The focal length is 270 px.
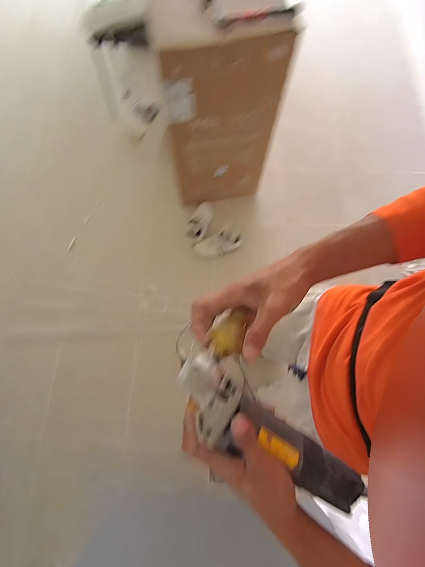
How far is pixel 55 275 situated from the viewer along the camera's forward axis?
5.207ft

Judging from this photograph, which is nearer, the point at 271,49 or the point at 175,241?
the point at 271,49

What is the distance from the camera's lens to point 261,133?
1.38 meters

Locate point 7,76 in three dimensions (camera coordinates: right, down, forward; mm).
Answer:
(-1332, -1345, 1760)

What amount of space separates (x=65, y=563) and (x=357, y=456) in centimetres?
155.6

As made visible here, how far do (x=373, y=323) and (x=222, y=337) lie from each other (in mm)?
238

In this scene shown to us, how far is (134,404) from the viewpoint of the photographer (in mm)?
1384

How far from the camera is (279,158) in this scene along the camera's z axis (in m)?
1.89

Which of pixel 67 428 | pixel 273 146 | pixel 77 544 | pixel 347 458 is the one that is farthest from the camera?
pixel 273 146

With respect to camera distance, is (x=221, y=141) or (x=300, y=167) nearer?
(x=221, y=141)

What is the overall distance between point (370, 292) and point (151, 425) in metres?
1.28

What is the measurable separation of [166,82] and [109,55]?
109.4 cm

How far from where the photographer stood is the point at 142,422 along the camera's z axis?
1.37 meters

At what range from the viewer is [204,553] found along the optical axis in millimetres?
696

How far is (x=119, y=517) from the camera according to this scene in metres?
1.43

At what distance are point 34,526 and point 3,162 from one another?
194.5cm

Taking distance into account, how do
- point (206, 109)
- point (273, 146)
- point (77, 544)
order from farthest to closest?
point (273, 146), point (77, 544), point (206, 109)

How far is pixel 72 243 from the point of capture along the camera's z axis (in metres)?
1.66

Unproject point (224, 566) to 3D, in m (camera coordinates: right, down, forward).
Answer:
(0.031, 0.706, 0.677)

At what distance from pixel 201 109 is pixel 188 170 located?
1.226ft

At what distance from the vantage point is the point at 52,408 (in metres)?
1.52

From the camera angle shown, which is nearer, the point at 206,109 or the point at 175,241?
the point at 206,109

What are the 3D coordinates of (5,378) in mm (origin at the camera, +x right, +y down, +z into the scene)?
(-1121, 513, 1469)
